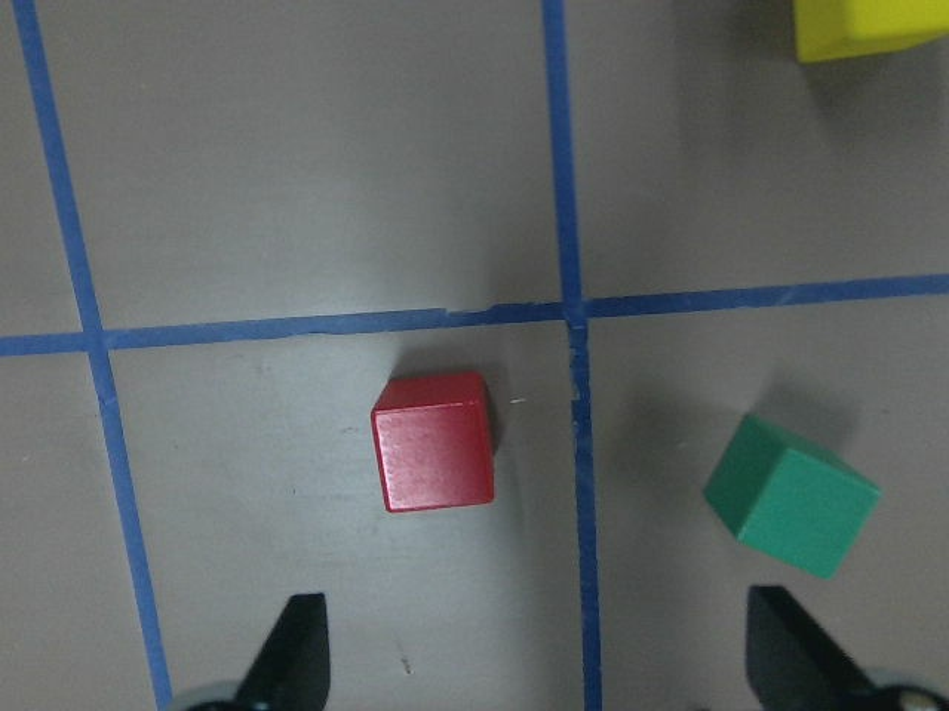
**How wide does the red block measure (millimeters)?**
44

